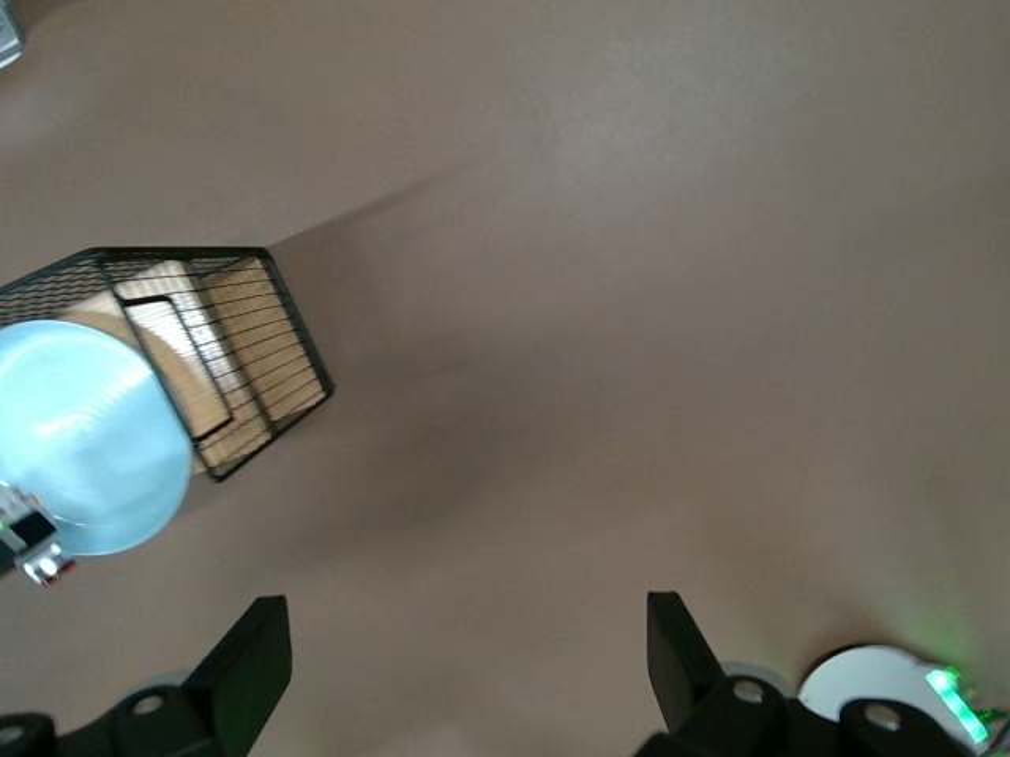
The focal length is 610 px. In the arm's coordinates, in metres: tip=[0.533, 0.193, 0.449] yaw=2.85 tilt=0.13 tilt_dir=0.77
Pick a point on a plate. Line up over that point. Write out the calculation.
Plate: pixel (79, 434)
Going straight down, the gripper lands at: (521, 338)
Gap right in the picture ≈ -0.332 m
Gap up in the picture ≈ -0.043 m
Picture right, in the arm's axes = (cos(yaw), sin(yaw)) = (cos(2.85), sin(2.85)) = (-0.958, 0.287)
Picture up, in the arm's axes = (-sin(yaw), cos(yaw)) = (-0.287, -0.958)
Move = gap right × picture right + gap up × picture up = -0.332 × (-0.958, 0.287) + (-0.043) × (-0.287, -0.958) = (0.330, -0.054) m
Target = tip + move = (0.533, 0.193) + (0.330, -0.054) = (0.863, 0.139) m
Distance to move = √(0.330² + (-0.054)²) = 0.334 m
Lined up before the move (within 0.02 m)? 0.334 ≥ 0.02, so no
